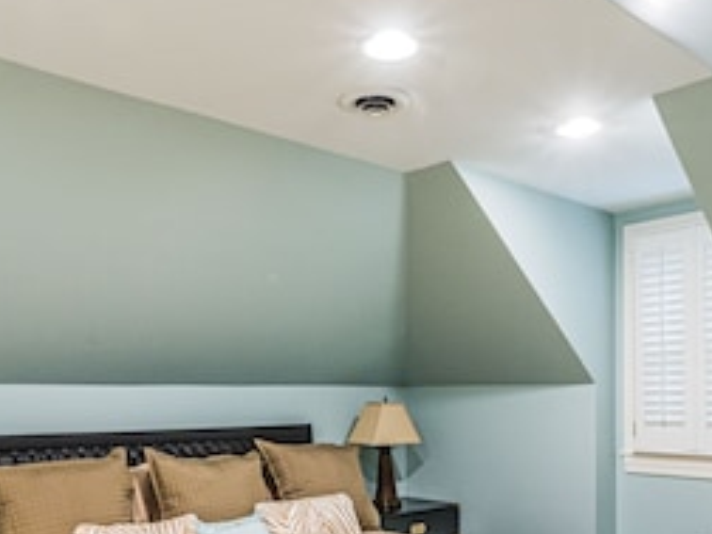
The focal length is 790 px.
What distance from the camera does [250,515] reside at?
11.0 feet

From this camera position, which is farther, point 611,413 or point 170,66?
point 611,413

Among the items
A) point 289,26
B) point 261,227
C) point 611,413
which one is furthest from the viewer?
point 611,413

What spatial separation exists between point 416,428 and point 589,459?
3.80 ft

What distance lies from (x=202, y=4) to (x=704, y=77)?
1584 millimetres

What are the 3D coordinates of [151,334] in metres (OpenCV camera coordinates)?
(-0.94, 0.32, 3.55)

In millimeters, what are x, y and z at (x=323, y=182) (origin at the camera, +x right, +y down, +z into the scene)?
(-148, -349, 3539)

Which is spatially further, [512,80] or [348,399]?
[348,399]

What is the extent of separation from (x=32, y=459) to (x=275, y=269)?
1.35m

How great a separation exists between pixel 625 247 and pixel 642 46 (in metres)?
2.07

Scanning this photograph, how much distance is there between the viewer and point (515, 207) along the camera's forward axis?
3.85 metres

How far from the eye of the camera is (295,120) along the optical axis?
3.05 m

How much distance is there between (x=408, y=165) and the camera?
366cm

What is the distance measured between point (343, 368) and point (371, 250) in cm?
86

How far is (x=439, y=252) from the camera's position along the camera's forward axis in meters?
4.04

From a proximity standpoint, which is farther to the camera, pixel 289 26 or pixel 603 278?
pixel 603 278

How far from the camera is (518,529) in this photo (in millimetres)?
4303

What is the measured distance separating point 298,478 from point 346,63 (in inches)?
77.9

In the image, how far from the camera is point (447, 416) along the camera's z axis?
187 inches

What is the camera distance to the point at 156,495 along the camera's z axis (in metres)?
3.27

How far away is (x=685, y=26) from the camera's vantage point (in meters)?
1.74

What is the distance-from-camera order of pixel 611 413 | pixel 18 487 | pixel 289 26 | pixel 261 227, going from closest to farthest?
pixel 289 26 → pixel 18 487 → pixel 261 227 → pixel 611 413

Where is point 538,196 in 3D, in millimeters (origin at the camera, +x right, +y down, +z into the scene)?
(892, -321, 4004)
